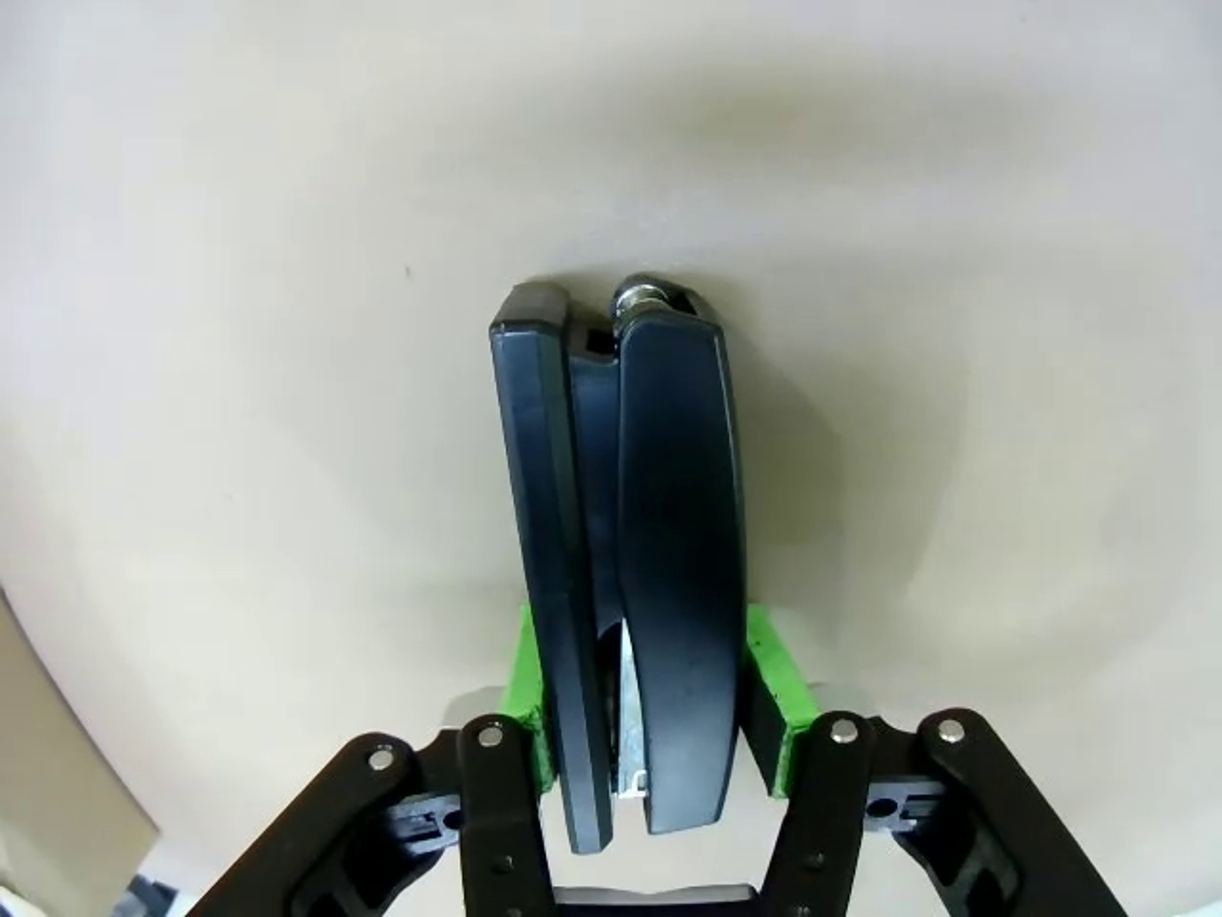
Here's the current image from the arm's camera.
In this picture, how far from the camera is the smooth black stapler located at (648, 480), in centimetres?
10.3 centimetres
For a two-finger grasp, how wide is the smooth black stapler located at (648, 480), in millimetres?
35 millimetres
